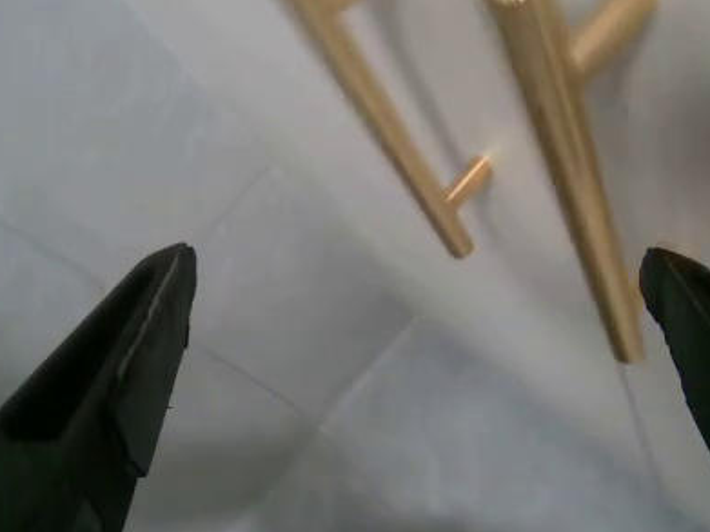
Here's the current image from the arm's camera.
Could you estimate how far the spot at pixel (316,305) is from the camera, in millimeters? approximately 790 millimeters
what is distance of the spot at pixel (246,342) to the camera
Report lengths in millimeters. approximately 747 millimeters
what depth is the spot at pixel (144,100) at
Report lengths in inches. approximately 21.2 inches
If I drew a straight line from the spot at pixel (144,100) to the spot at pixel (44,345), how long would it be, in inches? approximately 10.3 inches
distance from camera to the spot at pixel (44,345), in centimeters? approximately 59.7 centimeters
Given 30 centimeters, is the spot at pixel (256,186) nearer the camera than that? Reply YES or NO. NO
